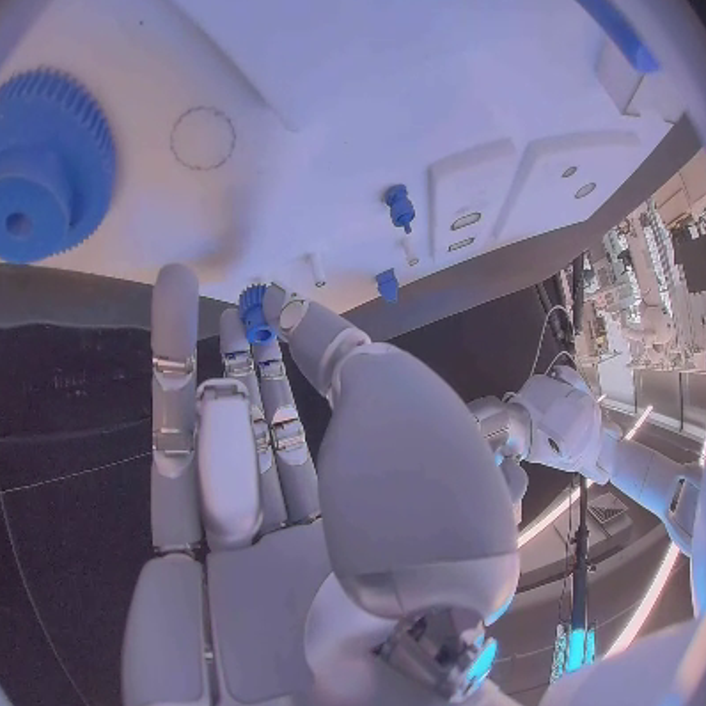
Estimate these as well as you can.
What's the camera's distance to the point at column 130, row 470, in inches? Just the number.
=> 14.7
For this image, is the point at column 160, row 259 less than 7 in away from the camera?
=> yes
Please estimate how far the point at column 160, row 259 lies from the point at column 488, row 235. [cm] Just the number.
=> 25.8
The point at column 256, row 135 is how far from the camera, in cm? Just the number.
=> 7.1
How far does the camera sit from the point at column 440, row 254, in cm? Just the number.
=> 21.1
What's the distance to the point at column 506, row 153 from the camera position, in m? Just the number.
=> 0.107
